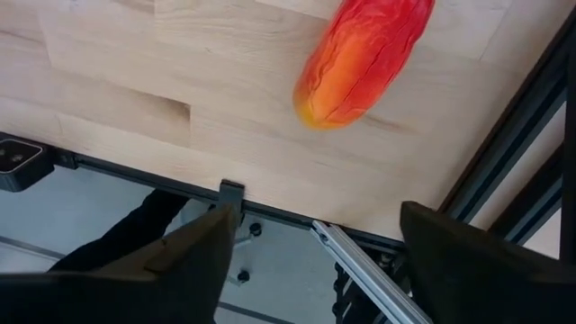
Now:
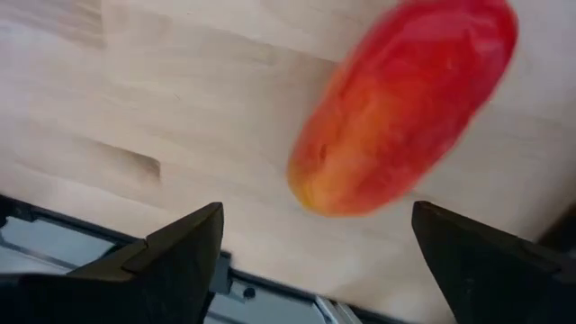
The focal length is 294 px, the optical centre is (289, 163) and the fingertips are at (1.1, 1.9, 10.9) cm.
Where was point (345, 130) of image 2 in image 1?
[334, 56]
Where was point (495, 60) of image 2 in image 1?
[421, 4]
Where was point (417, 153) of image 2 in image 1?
[380, 72]
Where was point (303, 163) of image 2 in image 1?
[306, 86]
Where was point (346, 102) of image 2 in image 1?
[335, 37]
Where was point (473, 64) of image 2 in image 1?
[409, 7]
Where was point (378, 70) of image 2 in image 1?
[355, 14]
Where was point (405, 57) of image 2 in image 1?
[371, 3]
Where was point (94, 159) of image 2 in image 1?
[135, 107]
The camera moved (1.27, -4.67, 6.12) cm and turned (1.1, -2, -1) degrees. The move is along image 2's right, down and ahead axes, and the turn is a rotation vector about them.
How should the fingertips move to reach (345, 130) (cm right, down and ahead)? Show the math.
Match in image 1: (334, 56)
Lens distortion: small
Without the rotation = (334, 56) rotated by (-1.1, 2, 1) degrees = (346, 63)
Parallax in y = 63 - 130 = -67 px
Pixels from centre = 63 - 163 = -100 px
Depth = (focal length * move down - pixels from centre * move ahead) / parallax = (294 * (-4.67) - (-100) * 6.12) / (-67) = (-1372.98 - (-612)) / (-67) = -760.98 / (-67) = 11.4 cm
Right of the camera = (x - centre x) * depth / focal length = (345 - 289) * 11.4 / 294 = 2.2 cm
Down from the camera = (y - centre y) * depth / focal length = (130 - 163) * 11.4 / 294 = -1.3 cm
Offset = (right, down, depth) - fingertips = (2.2, -1.3, 11.4) - (1.1, 1.9, 10.9) = (1.1, -3.2, 0.5) cm
If I closed now, would that point be between the fingertips? no
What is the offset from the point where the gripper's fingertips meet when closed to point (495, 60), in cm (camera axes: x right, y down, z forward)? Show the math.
Match in image 1: (421, 4)
Lens distortion: small
Without the rotation = (421, 4) rotated by (-1.1, 2, 1) degrees = (435, 11)
Parallax in x = 435 - 495 = -60 px
Pixels from centre = 435 - 289 = 146 px
Depth = (focal length * move right - pixels from centre * move ahead) / parallax = (294 * 1.27 - 146 * 6.12) / (-60) = (373.38 - 893.52) / (-60) = -520.14 / (-60) = 8.7 cm
Right of the camera = (x - centre x) * depth / focal length = (495 - 289) * 8.7 / 294 = 6.1 cm
Down from the camera = (y - centre y) * depth / focal length = (60 - 163) * 8.7 / 294 = -3.0 cm
Offset = (right, down, depth) - fingertips = (6.1, -3.0, 8.7) - (1.1, 1.9, 10.9) = (5.0, -4.9, -2.2) cm
If I closed now, would that point be between the fingertips? no
